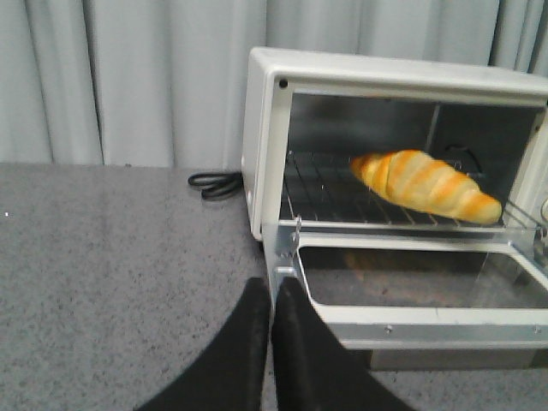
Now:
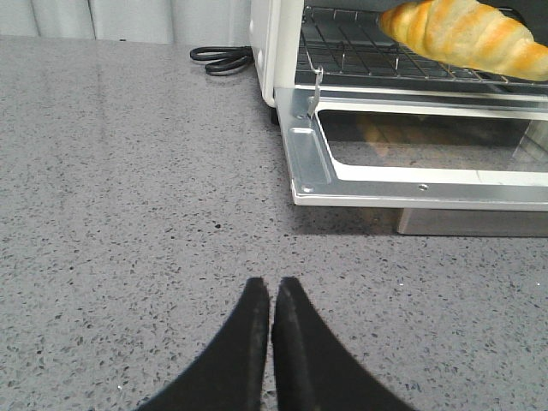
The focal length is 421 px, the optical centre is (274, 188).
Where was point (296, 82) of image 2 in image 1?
[280, 218]
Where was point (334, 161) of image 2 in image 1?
[312, 300]
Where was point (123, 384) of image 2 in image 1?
out of view
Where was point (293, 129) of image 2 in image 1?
[276, 269]
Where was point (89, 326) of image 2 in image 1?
out of view
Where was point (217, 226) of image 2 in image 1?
hidden
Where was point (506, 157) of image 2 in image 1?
[469, 283]
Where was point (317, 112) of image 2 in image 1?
[298, 250]
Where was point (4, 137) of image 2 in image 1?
[21, 274]
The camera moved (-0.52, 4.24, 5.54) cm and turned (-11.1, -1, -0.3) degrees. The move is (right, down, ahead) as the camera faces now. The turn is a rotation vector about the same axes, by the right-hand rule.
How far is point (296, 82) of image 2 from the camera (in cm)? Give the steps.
Match in image 1: (280, 218)
Lens distortion: small
With the camera's turn undone = (280, 218) rotated by (11.1, 1, 0.3) degrees = (287, 136)
Disparity in y = 136 − 82 = 54 px
Pixels from centre = 136 − 188 = -52 px
Depth = (focal length × move down − pixels from centre × move ahead) ÷ disparity = (421 × 4.24 − (-52) × 5.54) ÷ 54 = (1785.04 − (-288.08)) ÷ 54 = 2073.12 ÷ 54 = 38.4 cm
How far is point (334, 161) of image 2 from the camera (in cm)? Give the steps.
Match in image 1: (312, 300)
Lens distortion: small
With the camera's turn undone = (312, 300) rotated by (11.1, 1, 0.3) degrees = (318, 216)
Disparity in y = 216 − 161 = 55 px
Pixels from centre = 216 − 188 = 28 px
Depth = (focal length × move down − pixels from centre × move ahead) ÷ disparity = (421 × 4.24 − 28 × 5.54) ÷ 55 = (1785.04 − 155.12) ÷ 55 = 1629.92 ÷ 55 = 29.6 cm
